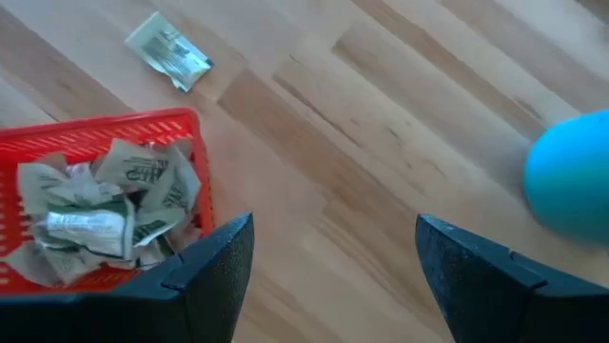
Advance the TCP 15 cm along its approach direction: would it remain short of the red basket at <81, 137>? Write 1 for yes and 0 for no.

0

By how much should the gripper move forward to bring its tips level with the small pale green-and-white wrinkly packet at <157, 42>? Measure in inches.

6.7 in from the fingertips.

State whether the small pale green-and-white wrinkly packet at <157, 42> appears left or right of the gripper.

The answer is left.

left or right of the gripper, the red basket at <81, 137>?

For the red basket at <81, 137>, it's left.

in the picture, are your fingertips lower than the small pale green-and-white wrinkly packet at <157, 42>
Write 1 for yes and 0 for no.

1.

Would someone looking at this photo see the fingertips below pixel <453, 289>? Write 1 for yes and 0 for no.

0.

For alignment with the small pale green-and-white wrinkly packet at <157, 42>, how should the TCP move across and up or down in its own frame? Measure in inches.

It's 5.2 in left and 2.6 in up in the gripper's frame.

